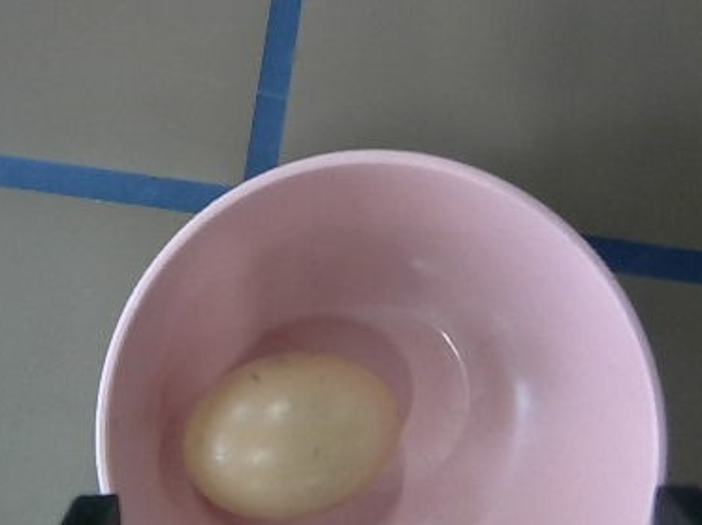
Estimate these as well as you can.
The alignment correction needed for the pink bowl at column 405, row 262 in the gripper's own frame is 15 mm right and 29 mm up.
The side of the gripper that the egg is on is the left.
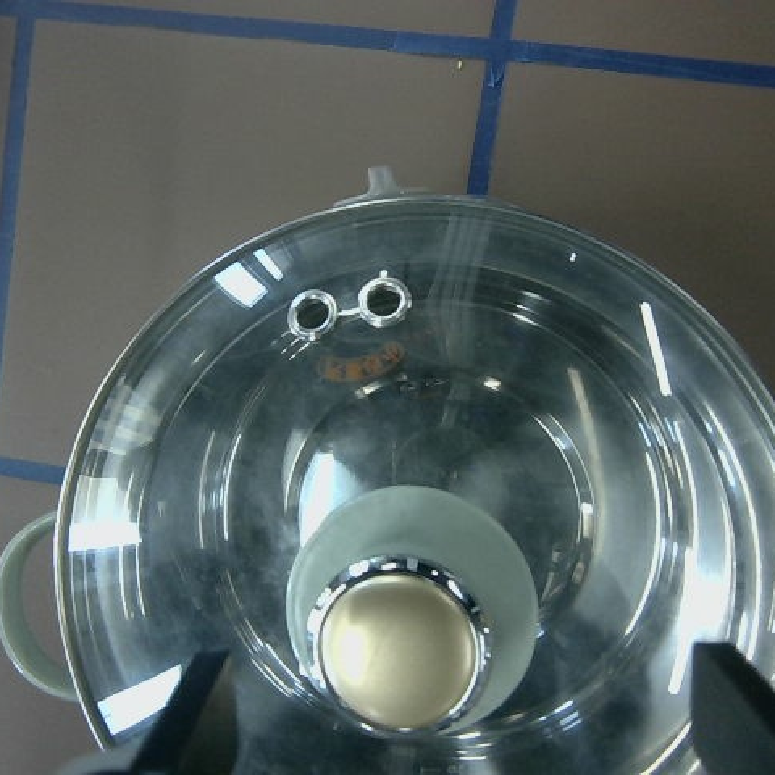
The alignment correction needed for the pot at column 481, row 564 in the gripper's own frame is 8 mm right and 11 mm up.
